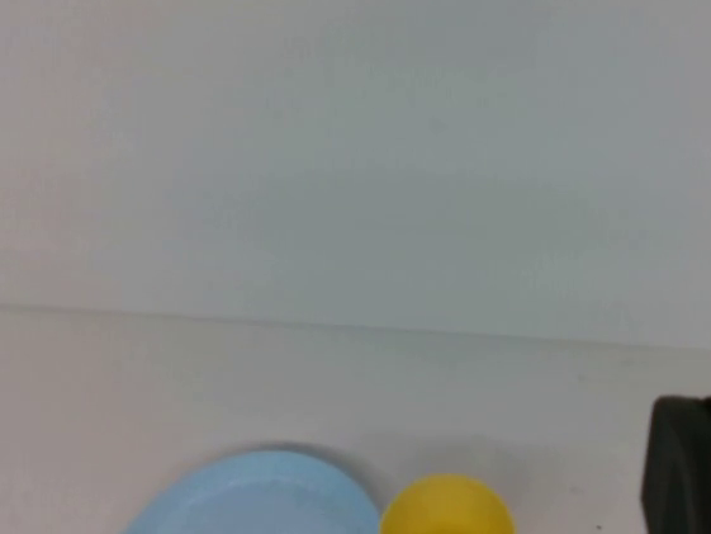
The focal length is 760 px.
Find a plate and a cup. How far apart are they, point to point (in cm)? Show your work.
Plate: at (260, 497), depth ≈ 52.2 cm
Cup: at (445, 505), depth ≈ 45.2 cm
Offset in the image plane ≈ 12.2 cm
Depth offset = 52.2 − 45.2 = 7.0 cm
Distance = √(offset in the image plane² + depth offset²) = √(12.2² + 7.0²) = 14.1 cm
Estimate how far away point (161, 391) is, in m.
0.594
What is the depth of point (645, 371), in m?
0.569
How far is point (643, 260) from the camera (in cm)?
54.6
